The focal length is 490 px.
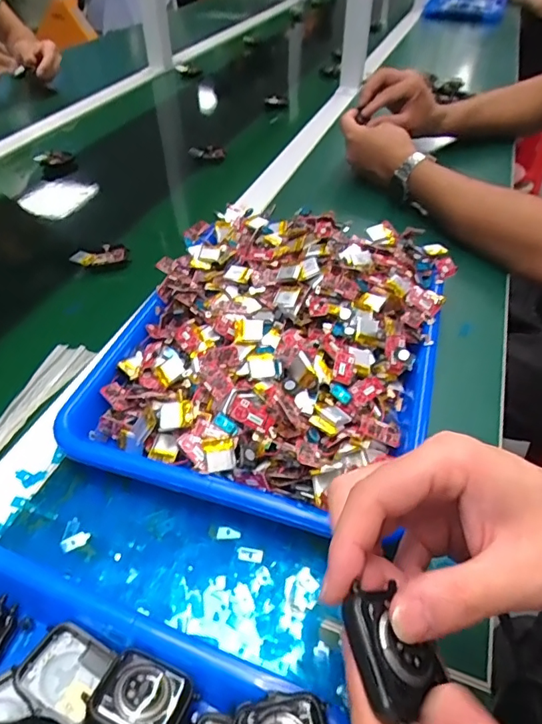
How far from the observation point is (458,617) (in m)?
0.181

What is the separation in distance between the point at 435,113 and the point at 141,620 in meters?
0.741

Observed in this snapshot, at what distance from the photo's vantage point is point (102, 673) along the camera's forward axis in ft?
0.854

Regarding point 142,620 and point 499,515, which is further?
point 142,620

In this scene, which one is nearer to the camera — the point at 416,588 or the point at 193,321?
the point at 416,588

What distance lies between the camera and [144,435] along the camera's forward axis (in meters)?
0.333

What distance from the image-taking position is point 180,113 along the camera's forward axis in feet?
3.808

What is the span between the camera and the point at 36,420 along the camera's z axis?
38.2 centimetres

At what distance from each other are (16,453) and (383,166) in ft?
1.731

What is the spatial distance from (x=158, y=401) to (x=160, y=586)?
4.85 inches

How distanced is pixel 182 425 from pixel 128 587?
0.101 metres

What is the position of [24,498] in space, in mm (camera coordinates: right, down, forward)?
(-167, 92, 334)

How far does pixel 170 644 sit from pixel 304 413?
0.161 metres

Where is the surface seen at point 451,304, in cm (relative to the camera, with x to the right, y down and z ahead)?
(21.4, -6.8, 58.4)

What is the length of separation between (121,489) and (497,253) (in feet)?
1.448

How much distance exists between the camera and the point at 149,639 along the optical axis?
253mm

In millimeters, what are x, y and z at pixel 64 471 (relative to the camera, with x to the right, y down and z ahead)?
(-147, 77, 351)

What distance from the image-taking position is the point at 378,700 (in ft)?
0.552

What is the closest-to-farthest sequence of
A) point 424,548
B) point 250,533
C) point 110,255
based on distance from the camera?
point 424,548 < point 250,533 < point 110,255

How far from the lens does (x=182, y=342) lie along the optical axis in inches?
15.40

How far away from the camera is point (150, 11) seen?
1.014m

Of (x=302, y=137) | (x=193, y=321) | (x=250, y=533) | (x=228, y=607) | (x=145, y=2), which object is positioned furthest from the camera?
(x=302, y=137)

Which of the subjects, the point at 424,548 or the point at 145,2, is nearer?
the point at 424,548
